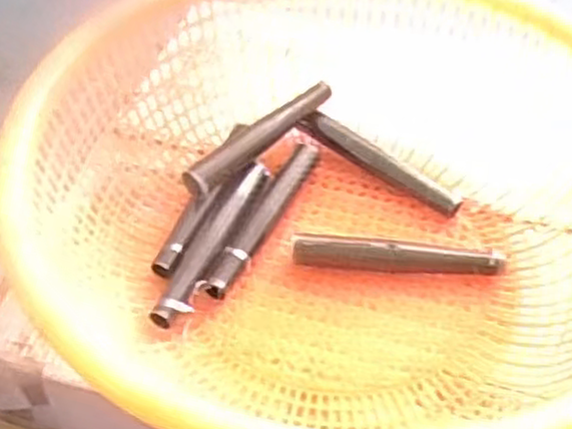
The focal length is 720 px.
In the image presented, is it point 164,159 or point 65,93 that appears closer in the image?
point 65,93

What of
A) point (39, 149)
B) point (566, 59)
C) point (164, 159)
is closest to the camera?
point (39, 149)

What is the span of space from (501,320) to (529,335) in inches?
0.90

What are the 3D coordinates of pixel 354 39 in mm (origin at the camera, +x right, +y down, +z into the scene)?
(55, -142, 586)

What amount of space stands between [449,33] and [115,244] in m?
0.30

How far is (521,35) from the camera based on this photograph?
0.53m

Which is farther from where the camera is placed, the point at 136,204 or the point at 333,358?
the point at 136,204

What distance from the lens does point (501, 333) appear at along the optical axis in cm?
47.9

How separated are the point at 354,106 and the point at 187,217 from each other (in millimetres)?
177

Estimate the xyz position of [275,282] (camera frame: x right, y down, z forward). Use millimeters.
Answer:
(-7, 47, 506)

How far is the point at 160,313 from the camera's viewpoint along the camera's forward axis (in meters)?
0.47

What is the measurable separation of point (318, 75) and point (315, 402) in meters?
0.28

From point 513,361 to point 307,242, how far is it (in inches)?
6.10

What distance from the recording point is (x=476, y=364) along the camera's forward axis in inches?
18.39

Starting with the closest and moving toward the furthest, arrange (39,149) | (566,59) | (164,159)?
(39,149)
(566,59)
(164,159)

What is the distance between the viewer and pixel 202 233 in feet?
1.69

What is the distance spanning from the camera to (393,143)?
598mm

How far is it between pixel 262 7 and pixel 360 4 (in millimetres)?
78

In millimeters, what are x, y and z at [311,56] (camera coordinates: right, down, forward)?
(21, -130, 593)

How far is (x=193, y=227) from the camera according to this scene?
52.0 cm

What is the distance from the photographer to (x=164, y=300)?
0.48 m

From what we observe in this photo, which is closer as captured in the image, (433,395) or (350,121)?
(433,395)

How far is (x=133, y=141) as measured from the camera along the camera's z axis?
1.767ft
